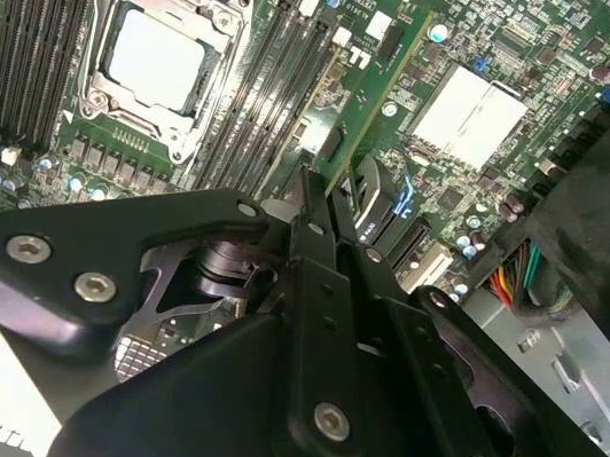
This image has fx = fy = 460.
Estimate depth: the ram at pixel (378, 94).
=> 245 mm
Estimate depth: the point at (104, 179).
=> 275 mm
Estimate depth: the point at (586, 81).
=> 238 mm
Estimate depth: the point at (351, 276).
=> 128 mm
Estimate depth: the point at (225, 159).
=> 264 mm
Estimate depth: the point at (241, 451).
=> 63 mm
